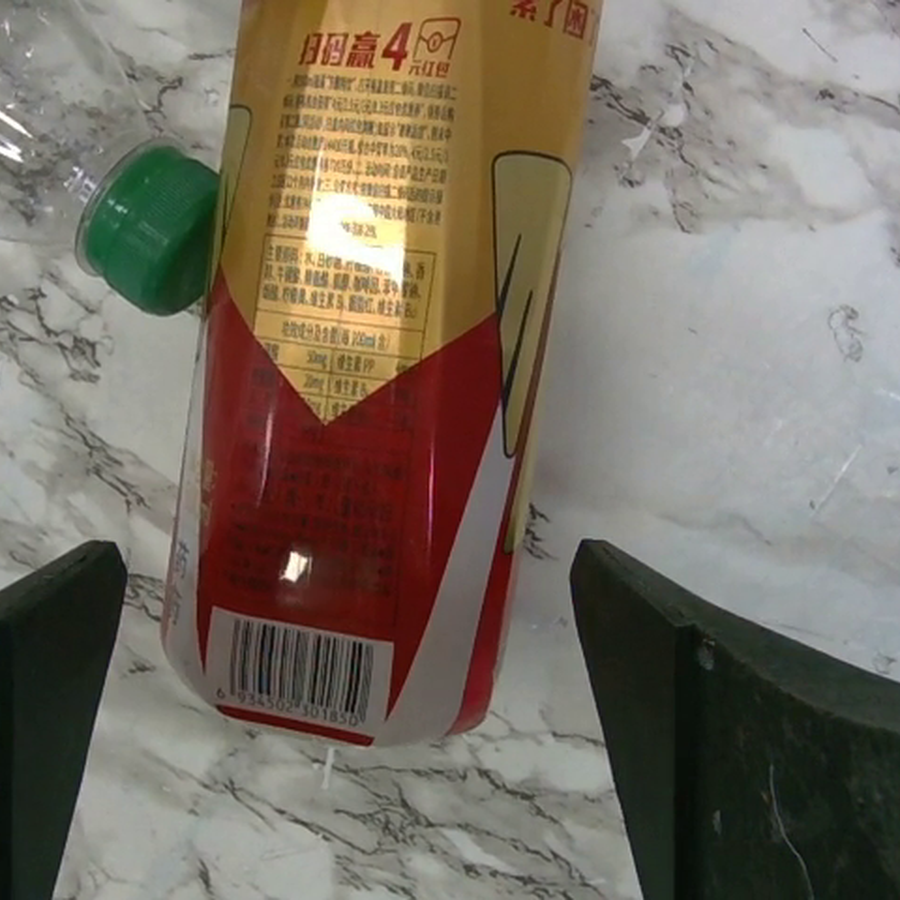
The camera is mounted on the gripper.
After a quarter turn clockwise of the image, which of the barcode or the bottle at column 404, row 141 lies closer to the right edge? the bottle
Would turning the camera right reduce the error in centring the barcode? no
